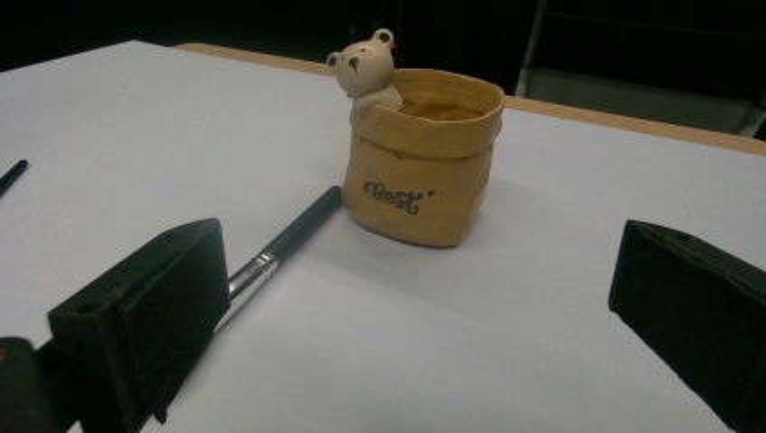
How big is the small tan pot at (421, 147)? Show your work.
Actual size ≈ 9.9 cm
Edge pixels: (397, 239), (438, 71)
Apparent size = √((438 − 397)² + (239 − 71)²) = 173 px
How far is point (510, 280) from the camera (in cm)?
20.2
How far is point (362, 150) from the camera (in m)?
0.201
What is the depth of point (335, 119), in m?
0.362
